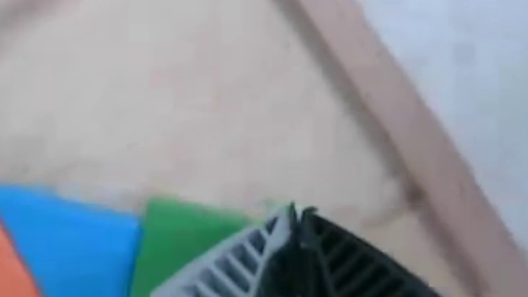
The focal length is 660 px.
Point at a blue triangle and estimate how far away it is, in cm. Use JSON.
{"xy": [76, 246], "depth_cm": 13.4}
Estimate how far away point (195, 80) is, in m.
0.139
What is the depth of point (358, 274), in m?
0.109
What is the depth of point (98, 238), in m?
0.134
